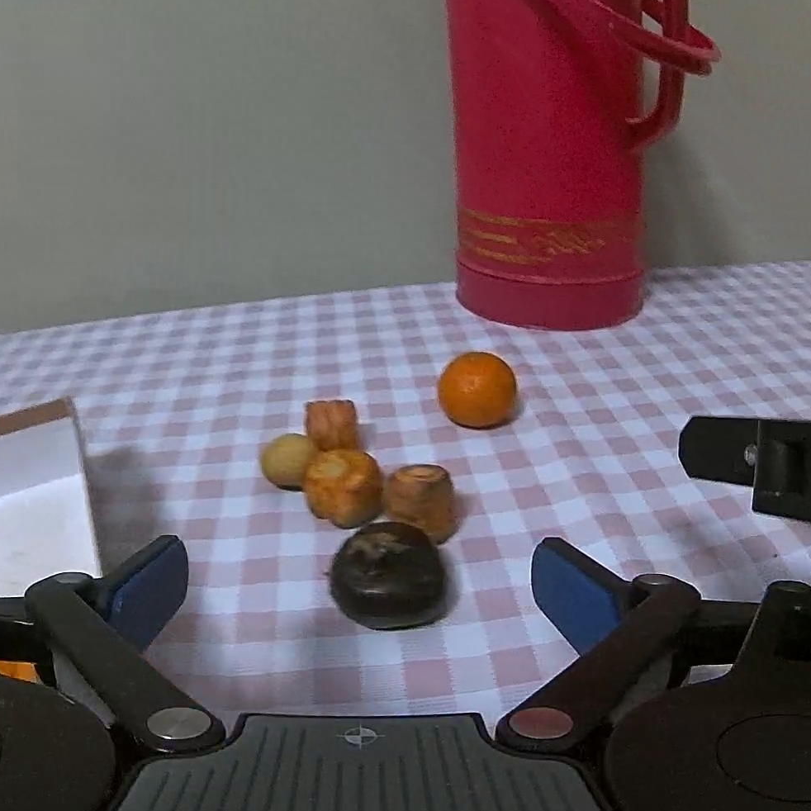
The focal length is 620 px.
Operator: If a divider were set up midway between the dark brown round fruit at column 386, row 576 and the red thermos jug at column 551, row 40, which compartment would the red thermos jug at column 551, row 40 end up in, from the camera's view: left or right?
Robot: Right.
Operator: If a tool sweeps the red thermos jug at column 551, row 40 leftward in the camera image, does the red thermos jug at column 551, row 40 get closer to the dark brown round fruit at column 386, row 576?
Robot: Yes.
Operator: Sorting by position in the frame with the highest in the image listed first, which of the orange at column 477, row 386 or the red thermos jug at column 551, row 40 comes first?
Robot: The red thermos jug.
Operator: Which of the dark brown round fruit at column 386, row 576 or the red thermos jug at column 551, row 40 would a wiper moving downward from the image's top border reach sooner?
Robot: The red thermos jug.
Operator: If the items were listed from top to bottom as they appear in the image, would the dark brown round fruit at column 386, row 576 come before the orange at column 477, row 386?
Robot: No.
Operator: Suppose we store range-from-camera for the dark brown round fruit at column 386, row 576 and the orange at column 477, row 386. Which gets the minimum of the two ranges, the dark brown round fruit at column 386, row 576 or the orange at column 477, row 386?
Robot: The dark brown round fruit.
